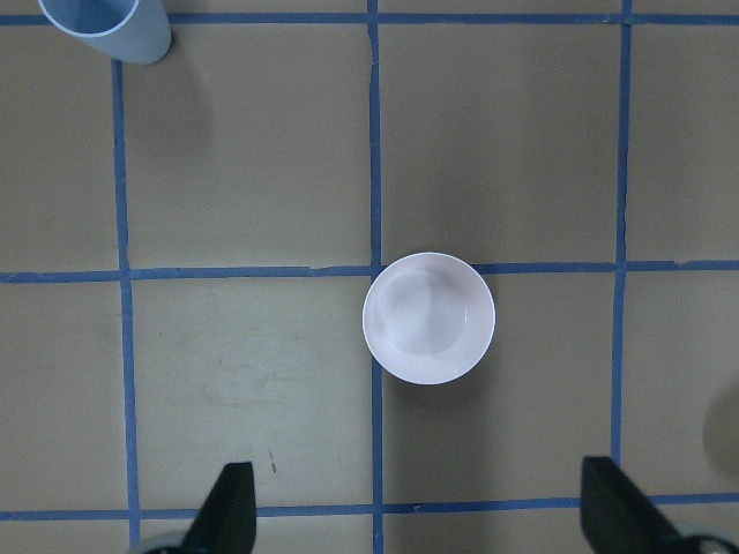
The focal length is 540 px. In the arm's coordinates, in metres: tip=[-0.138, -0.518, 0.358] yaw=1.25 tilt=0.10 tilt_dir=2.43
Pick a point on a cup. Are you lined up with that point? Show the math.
Cup: pixel (127, 29)
Going straight down, the gripper lands at: (375, 334)
Error right in the picture: about -0.187 m
Error up in the picture: about 0.247 m
Picture right, in the arm's axes = (cos(yaw), sin(yaw)) = (cos(1.25), sin(1.25)) = (0.315, 0.949)
Picture up, in the arm's axes = (-sin(yaw), cos(yaw)) = (-0.949, 0.315)
Move = error right * picture right + error up * picture up = -0.187 * (0.315, 0.949) + 0.247 * (-0.949, 0.315) = (-0.293, -0.100) m
Goal = tip + move = (-0.138, -0.518) + (-0.293, -0.100) = (-0.431, -0.618) m
Length of the move = sqrt((-0.293)^2 + (-0.100)^2) = 0.310 m
Lined up (within 0.02 m)? 0.310 >= 0.02, so no
